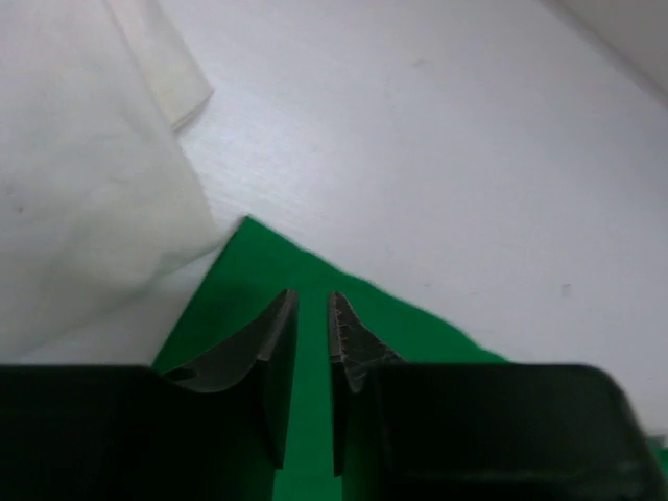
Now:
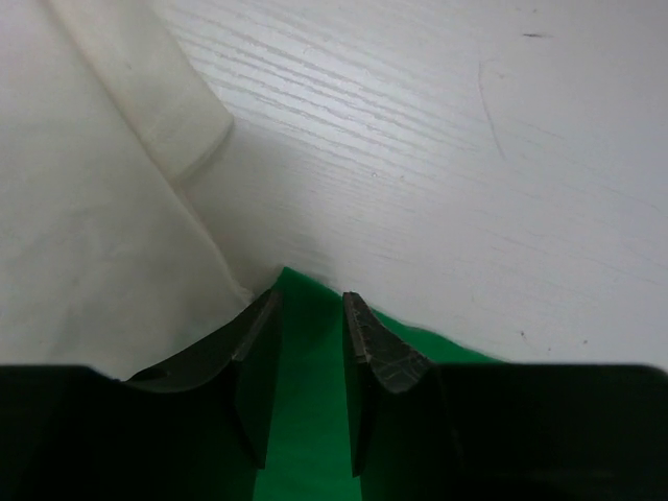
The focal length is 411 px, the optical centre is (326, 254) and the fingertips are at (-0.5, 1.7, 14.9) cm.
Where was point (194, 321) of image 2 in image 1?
[178, 247]
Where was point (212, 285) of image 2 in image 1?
[193, 219]
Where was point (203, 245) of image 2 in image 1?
[188, 182]
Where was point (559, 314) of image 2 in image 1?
[453, 270]
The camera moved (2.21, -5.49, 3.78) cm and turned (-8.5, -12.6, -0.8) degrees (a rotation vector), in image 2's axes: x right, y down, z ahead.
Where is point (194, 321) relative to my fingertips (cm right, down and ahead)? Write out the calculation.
Match in image 1: (178, 247)
Lens distortion: small
Corrected for the turn = (178, 247) rotated by (8.5, 12.6, 0.8) degrees = (273, 186)
Shift in y = 186 − 321 = -135 px
Pixels from centre = 186 − 254 = -68 px
Depth = (focal length × move down − pixels from centre × move ahead) / shift = (411 × (-5.49) − (-68) × 3.78) / (-135) = (-2256.39 − (-257.04)) / (-135) = -1999.35 / (-135) = 14.8 cm
Right of the camera = (x − centre x) × depth / focal length = (194 − 326) × 14.8 / 411 = -4.8 cm
Down from the camera = (y − centre y) × depth / focal length = (321 − 254) × 14.8 / 411 = 2.4 cm
From the fingertips = (right, down, depth) − fingertips = (-4.8, 2.4, 14.8) − (-0.5, 1.7, 14.9) = (-4.3, 0.7, -0.1) cm
Between the fingers? maybe
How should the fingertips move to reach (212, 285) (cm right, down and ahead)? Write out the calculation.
Match in image 1: (193, 219)
Lens distortion: small
Corrected for the turn = (193, 219) rotated by (8.5, 12.6, 0.8) degrees = (287, 158)
Shift in y = 158 − 285 = -127 px
Pixels from centre = 158 − 254 = -96 px
Depth = (focal length × move down − pixels from centre × move ahead) / shift = (411 × (-5.49) − (-96) × 3.78) / (-127) = (-2256.39 − (-362.88)) / (-127) = -1893.51 / (-127) = 14.9 cm
Right of the camera = (x − centre x) × depth / focal length = (212 − 326) × 14.9 / 411 = -4.1 cm
Down from the camera = (y − centre y) × depth / focal length = (285 − 254) × 14.9 / 411 = 1.1 cm
From the fingertips = (right, down, depth) − fingertips = (-4.1, 1.1, 14.9) − (-0.5, 1.7, 14.9) = (-3.6, -0.6, 0.0) cm
Between the fingers? maybe
